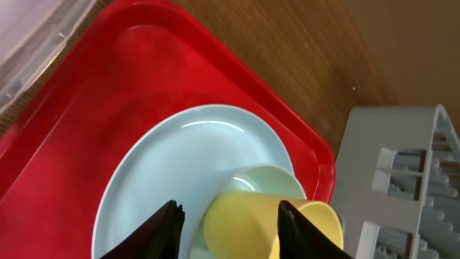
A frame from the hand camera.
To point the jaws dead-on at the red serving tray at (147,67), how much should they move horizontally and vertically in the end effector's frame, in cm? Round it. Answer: left by 6 centimeters, then up by 4 centimeters
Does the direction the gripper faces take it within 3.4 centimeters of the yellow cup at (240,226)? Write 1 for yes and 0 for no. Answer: 0
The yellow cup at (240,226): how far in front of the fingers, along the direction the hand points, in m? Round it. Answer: 0.03 meters
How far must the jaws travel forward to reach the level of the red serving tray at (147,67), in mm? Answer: 108 millimeters
